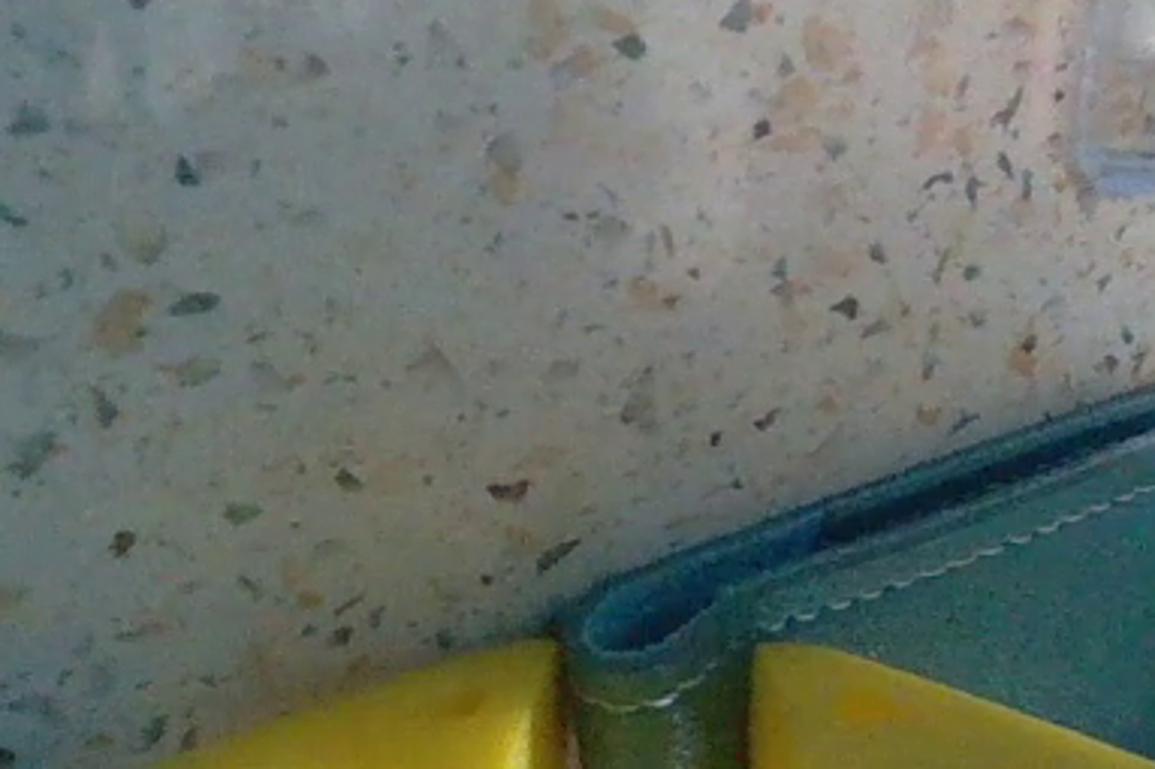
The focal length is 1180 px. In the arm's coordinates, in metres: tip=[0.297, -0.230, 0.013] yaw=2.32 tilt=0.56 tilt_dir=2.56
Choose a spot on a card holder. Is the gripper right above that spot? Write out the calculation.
Card holder: pixel (1032, 556)
Where the gripper would land: (655, 697)
Gap right in the picture ≈ 0.032 m
Gap up in the picture ≈ 0.007 m
Picture right, in the arm's axes = (cos(yaw), sin(yaw)) = (cos(2.32), sin(2.32)) = (-0.681, 0.732)
Picture up, in the arm's axes = (-sin(yaw), cos(yaw)) = (-0.732, -0.681)
Move = gap right · picture right + gap up · picture up = 0.032 · (-0.681, 0.732) + 0.007 · (-0.732, -0.681) = (-0.027, 0.019) m
Goal = tip + move = (0.297, -0.230) + (-0.027, 0.019) = (0.270, -0.211) m
Length of the move = √((-0.027)² + 0.019²) = 0.033 m
Lined up (within 0.02 m)? 0.033 ≥ 0.02, so no
